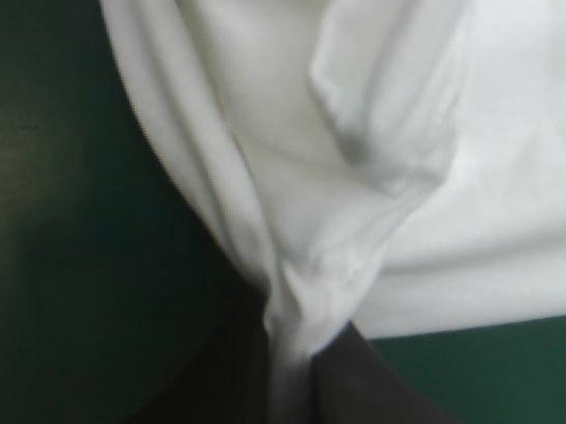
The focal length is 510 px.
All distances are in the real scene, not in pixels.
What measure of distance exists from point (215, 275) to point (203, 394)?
42 mm

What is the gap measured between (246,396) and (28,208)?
0.060 m

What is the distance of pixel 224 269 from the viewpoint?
4.44 inches

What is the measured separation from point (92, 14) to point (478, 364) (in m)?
0.114

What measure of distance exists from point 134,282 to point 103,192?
0.021 meters

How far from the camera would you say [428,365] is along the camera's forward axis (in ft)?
0.411

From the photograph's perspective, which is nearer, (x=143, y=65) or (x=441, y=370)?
(x=143, y=65)

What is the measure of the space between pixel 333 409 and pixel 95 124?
67mm

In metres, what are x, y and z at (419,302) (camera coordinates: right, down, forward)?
(0.029, 0.019, 0.110)

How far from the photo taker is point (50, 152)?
10.0cm

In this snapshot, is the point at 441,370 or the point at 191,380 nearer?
the point at 191,380

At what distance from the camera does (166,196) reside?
0.106 meters

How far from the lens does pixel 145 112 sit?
92mm

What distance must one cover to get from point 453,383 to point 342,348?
0.185 feet

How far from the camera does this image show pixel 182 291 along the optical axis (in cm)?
11.3

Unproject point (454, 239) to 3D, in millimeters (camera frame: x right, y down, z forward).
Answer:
(35, 6, 105)

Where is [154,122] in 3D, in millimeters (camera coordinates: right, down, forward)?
(-23, -16, 92)

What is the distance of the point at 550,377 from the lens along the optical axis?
131 mm

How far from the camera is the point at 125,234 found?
10.7 centimetres

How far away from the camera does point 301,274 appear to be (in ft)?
0.312
